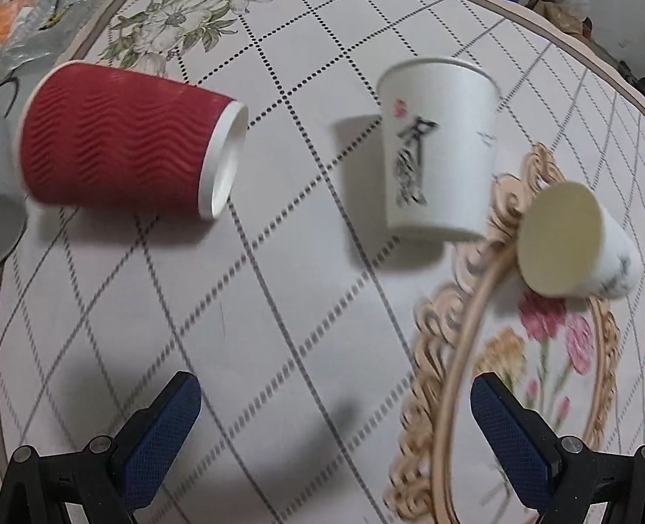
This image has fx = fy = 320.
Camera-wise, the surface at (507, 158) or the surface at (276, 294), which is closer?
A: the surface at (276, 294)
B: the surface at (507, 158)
A
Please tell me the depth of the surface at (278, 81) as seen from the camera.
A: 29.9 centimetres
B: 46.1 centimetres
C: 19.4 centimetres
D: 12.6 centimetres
C
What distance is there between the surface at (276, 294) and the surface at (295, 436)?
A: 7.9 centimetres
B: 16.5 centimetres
A
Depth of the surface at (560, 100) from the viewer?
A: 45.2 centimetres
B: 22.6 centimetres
B
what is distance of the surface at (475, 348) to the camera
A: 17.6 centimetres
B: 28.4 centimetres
A
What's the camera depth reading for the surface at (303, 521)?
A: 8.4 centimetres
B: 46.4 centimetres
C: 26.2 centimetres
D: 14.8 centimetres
D
